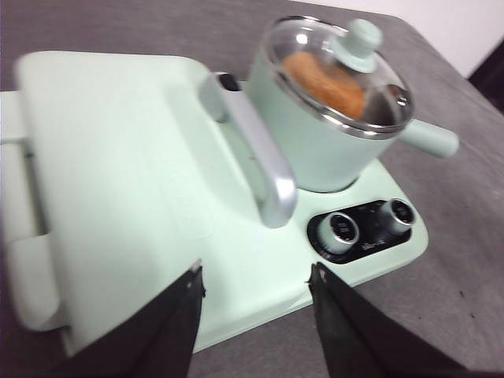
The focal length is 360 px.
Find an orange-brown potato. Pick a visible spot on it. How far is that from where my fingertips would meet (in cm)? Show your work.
Where the fingertips would meet: pixel (260, 275), depth: about 12.3 cm
Orange-brown potato: pixel (324, 81), depth: about 33.3 cm
Forward = object depth - fingertip depth = 33.3 - 12.3 = 21.0 cm
Right of the fingertips: about 6.1 cm
Down from the fingertips: about -13.0 cm
Straight-line distance = sqrt(forward^2 + right^2 + down^2) = sqrt(21.0^2 + 6.1^2 + (-13.0)^2) = 25.4 cm
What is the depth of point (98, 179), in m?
0.240
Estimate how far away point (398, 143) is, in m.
0.577
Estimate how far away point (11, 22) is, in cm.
42.1
